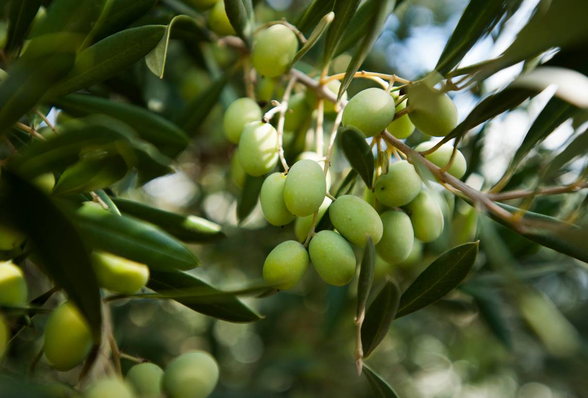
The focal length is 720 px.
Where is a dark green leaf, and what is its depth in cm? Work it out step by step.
Pixel: (131, 239)
Endpoints: (75, 216), (197, 264)
Span in the image = √((197 - 75)² + (264 - 216)²) = 131 px
Actual span ≈ 4.2 cm
Depth = focal length × actual span / span in the image = 720 × 4.2 / 131 = 23.1 cm
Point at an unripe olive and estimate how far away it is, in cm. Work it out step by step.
Pixel: (66, 337)
Endpoints: (65, 369), (68, 302)
Span in the image = √((68 - 65)² + (369 - 302)²) = 67 px
Actual span ≈ 2.2 cm
Depth = focal length × actual span / span in the image = 720 × 2.2 / 67 = 23.6 cm
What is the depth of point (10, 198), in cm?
19.0
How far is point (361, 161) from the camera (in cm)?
24.7
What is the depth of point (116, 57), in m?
0.26
